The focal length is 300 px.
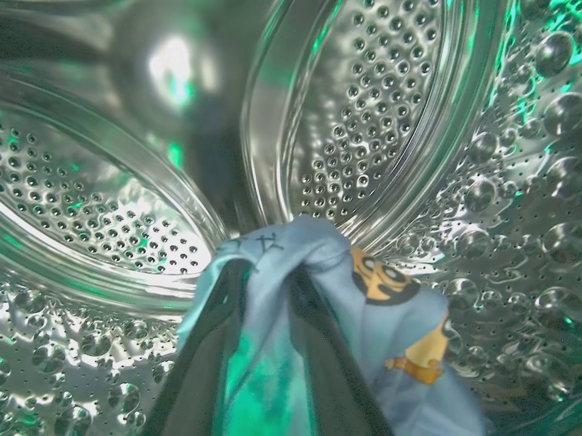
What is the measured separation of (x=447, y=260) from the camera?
0.259 meters

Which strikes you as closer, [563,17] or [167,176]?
[563,17]

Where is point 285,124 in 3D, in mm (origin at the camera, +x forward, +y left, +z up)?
(261, 5, 83)

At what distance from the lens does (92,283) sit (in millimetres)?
299

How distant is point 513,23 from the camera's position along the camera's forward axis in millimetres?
212

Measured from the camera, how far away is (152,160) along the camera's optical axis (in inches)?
10.27

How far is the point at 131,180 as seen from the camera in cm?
26.5

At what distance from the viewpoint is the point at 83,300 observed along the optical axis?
28.5 centimetres

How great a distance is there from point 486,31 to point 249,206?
0.780 ft

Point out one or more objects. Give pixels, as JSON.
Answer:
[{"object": "blue bear-print garment", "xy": [390, 303]}]

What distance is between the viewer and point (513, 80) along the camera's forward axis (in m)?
0.220

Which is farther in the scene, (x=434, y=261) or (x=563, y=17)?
(x=434, y=261)

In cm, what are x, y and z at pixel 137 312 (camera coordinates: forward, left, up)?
(31.2, 16.8, -10.4)

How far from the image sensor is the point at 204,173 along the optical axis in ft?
0.891

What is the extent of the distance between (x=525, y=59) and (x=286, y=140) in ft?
0.583

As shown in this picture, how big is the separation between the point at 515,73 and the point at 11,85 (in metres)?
0.373

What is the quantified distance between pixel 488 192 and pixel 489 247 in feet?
0.136
